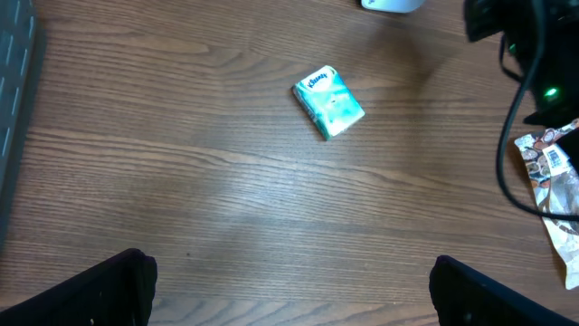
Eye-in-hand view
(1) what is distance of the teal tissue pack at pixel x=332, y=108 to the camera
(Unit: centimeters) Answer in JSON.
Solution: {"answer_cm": 33.7}
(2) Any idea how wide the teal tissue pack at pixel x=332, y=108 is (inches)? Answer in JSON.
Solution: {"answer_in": 2.2}
